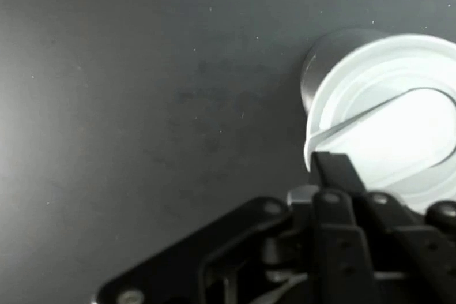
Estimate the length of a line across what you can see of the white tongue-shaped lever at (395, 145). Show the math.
Physical size ≈ 3.5 cm
Edge pixels: (376, 108), (411, 176)
Size in the image = √((411 - 376)² + (176 - 108)²) = 76 px
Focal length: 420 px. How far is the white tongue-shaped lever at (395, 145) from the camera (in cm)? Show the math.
Distance = focal length × physical size / size in the image = 420 × 3.5 / 76 = 19.3 cm
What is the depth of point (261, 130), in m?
0.45
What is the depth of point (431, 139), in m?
0.19
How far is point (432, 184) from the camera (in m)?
0.19
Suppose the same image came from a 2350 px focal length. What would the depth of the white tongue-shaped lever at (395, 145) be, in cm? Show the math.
Distance = focal length × physical size / size in the image = 2350 × 3.5 / 76 = 108.2 cm
